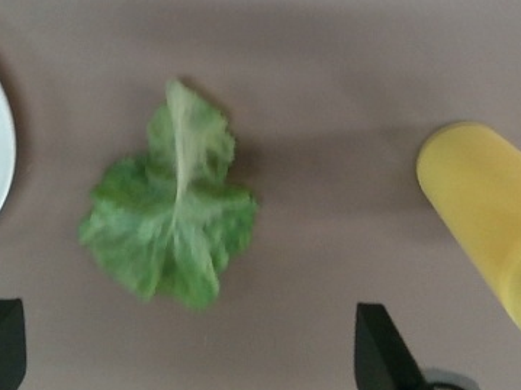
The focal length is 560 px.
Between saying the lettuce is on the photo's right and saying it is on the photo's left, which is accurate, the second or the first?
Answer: The second.
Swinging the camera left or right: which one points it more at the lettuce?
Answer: Left.
